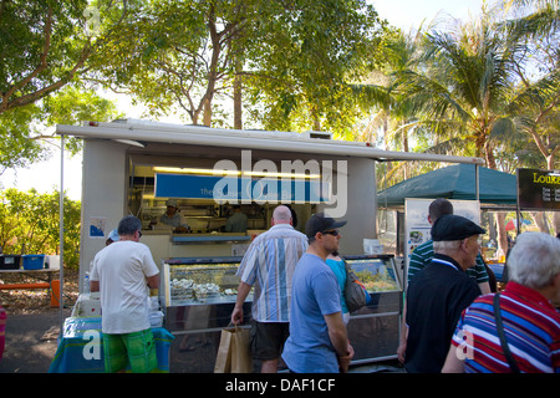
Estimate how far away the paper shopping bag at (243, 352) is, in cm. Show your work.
Edge pixels: (240, 327), (240, 373)
Actual span ≈ 39.3 cm
Apparent span = 373 − 327 = 46 px
Focal length ≈ 440 px
Distance = focal length × actual span ÷ apparent span = 440 × 39.3 ÷ 46 = 375.9 cm
